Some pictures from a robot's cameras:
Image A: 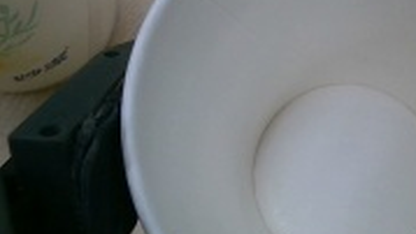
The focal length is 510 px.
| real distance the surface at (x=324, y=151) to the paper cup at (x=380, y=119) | 0.017 m |
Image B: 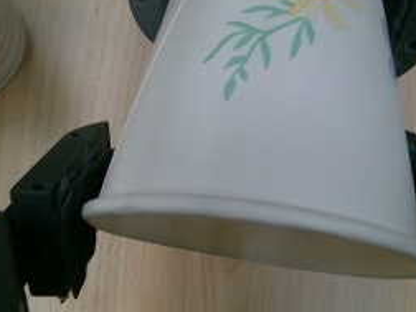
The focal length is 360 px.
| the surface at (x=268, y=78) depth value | 0.060 m |
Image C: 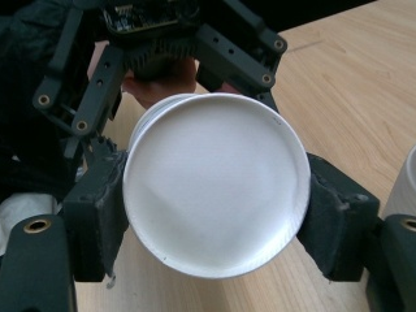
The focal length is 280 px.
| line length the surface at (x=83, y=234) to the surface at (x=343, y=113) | 0.337 m |
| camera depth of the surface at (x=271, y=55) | 0.158 m |
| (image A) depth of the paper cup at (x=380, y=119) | 0.128 m |
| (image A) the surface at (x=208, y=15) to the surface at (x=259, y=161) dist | 0.052 m |
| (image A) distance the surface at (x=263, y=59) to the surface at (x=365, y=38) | 0.025 m |
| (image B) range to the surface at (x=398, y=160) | 0.065 m |
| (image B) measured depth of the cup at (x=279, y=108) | 0.058 m |
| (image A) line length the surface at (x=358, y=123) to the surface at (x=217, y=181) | 0.048 m |
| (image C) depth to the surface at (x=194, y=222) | 0.084 m |
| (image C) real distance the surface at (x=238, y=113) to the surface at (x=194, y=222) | 0.034 m |
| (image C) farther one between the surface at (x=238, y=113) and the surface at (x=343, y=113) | the surface at (x=343, y=113) |
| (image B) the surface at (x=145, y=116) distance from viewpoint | 0.067 m |
